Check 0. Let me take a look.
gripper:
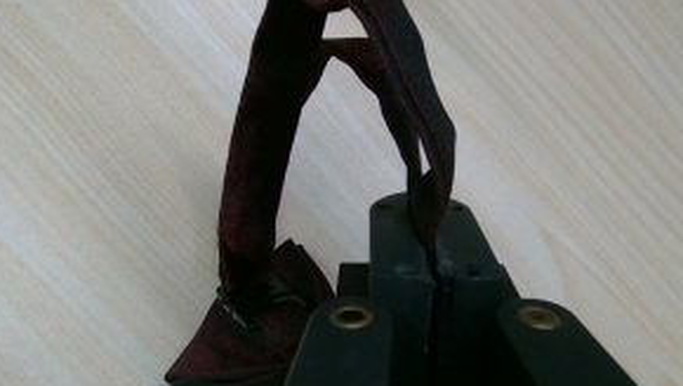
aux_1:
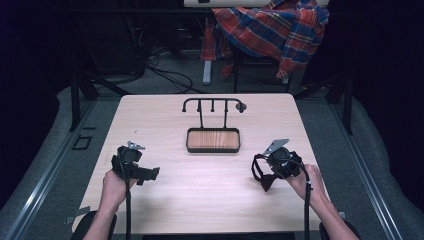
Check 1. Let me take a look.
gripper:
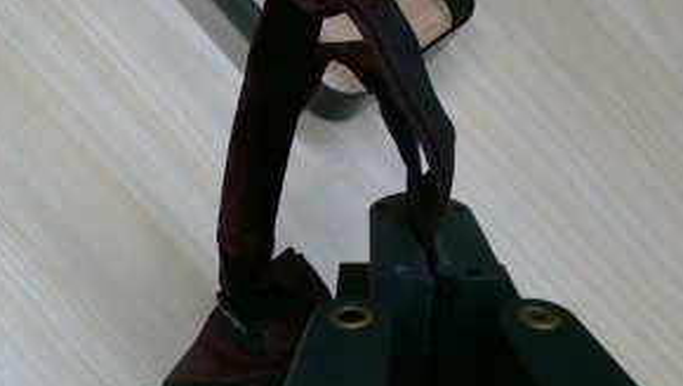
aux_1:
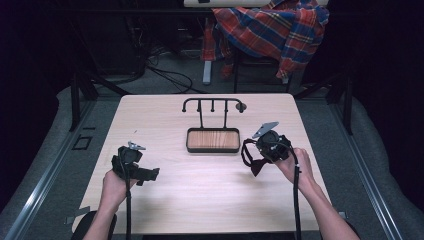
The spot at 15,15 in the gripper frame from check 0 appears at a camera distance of 186 mm.
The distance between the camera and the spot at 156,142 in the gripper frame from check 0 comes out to 188 mm.
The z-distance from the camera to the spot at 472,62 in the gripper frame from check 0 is 226 mm.
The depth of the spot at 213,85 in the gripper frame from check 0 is 197 mm.
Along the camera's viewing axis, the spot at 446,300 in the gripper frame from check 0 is 80 mm out.
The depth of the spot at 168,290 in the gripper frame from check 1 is 209 mm.
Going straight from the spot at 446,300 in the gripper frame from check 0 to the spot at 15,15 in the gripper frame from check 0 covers 186 mm.
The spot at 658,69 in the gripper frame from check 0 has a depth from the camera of 251 mm.
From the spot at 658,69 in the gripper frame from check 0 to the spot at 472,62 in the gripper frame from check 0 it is 106 mm.
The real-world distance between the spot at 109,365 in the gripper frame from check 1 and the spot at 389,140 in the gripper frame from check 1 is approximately 154 mm.
